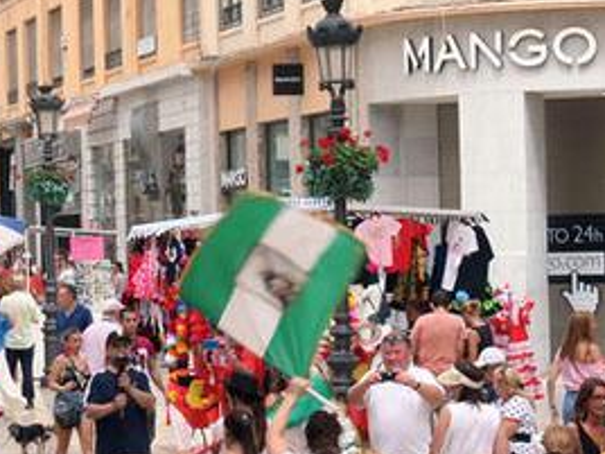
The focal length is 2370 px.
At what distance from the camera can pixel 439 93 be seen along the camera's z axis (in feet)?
103

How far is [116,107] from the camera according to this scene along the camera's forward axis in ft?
152

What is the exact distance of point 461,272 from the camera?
2446 centimetres

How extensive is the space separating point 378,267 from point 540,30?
848 cm

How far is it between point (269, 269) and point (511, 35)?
22.8 metres

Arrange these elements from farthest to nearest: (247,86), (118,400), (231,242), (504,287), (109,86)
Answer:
1. (109,86)
2. (247,86)
3. (504,287)
4. (118,400)
5. (231,242)

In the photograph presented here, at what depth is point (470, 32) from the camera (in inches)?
1221

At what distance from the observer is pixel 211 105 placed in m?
40.1

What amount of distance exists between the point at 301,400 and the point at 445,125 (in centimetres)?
2176

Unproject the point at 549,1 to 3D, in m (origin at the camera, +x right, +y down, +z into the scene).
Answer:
(3.14, -2.87, 30.44)

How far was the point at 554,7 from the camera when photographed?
100ft

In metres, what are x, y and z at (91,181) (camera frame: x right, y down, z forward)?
(-4.41, -0.94, 49.32)

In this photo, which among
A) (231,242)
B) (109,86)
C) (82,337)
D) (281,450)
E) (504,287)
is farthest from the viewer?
(109,86)

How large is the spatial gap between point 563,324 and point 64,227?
2244cm

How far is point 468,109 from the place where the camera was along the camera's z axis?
102 feet

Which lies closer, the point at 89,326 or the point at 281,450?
the point at 281,450

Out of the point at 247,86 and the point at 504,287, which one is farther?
the point at 247,86

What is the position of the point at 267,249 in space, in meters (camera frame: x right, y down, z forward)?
(-0.12, 0.08, 8.30)

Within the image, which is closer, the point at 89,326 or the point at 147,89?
the point at 89,326

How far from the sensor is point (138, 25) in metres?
44.2

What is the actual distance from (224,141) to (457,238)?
15746mm

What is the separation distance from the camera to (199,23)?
39992mm

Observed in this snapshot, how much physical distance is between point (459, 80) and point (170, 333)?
7862 millimetres
